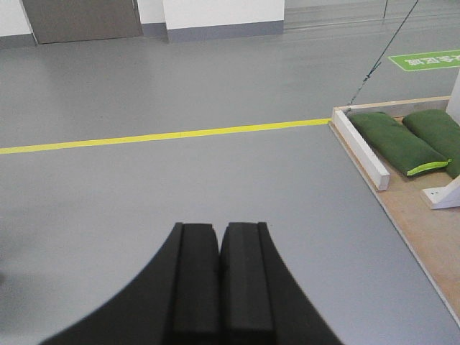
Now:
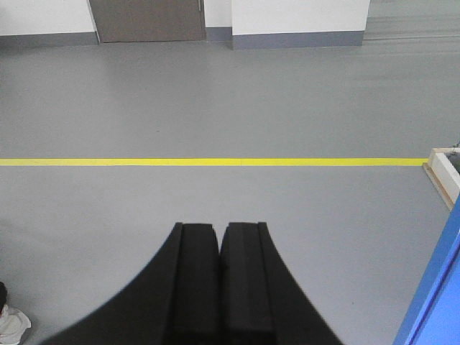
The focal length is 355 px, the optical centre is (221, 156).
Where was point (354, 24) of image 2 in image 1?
[275, 15]
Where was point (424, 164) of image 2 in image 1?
[329, 122]
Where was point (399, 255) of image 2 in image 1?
[307, 188]
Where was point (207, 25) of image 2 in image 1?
[142, 22]
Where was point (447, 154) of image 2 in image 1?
[344, 110]
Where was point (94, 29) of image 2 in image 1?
[30, 32]
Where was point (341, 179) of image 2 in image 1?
[263, 139]
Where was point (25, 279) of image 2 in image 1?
out of view
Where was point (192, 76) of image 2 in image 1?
[132, 68]
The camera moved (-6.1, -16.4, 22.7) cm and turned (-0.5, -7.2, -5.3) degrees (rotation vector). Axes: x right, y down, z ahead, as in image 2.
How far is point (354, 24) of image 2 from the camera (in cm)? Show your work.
Same point in image 1: (275, 15)
Lens distortion: small
Corrected for the turn = (275, 15) rotated by (0.5, 7.2, 5.3) degrees = (336, 15)
Shift in x = 336 - 354 = -18 px
Pixels from centre = 336 - 221 = 115 px
Depth = (focal length · move right - pixels from centre · move ahead) / shift = (355 · (-6.1) - 115 · 22.7) / (-18) = (-2165.5 - 2610.5) / (-18) = -4776 / (-18) = 265.3 cm
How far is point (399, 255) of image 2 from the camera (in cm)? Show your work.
Same point in image 1: (307, 188)
Lens distortion: small
Corrected for the turn = (307, 188) rotated by (0.5, 7.2, 5.3) degrees = (352, 196)
Shift in y = 196 - 255 = -59 px
Pixels from centre = 196 - 156 = 40 px
Depth = (focal length · move down - pixels from centre · move ahead) / shift = (355 · (-16.4) - 40 · 22.7) / (-59) = (-5822 - 908) / (-59) = -6730 / (-59) = 114.1 cm
